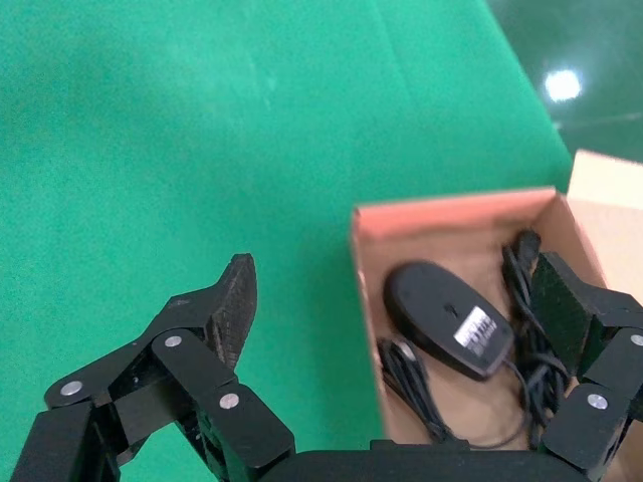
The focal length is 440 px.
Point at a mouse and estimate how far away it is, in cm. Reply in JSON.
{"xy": [449, 317], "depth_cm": 33.8}
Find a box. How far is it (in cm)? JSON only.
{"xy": [443, 213], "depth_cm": 36.4}
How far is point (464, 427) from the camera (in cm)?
31.6
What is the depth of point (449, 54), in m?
0.521
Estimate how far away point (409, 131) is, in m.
0.456
